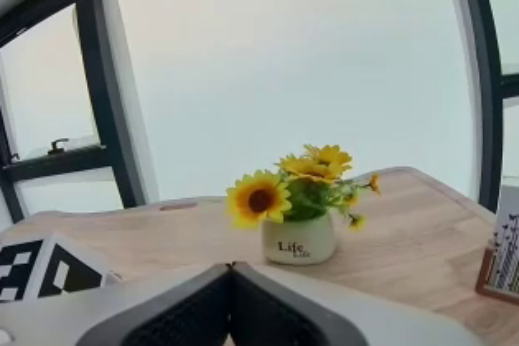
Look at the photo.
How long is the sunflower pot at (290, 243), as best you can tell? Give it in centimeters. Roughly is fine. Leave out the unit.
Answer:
12
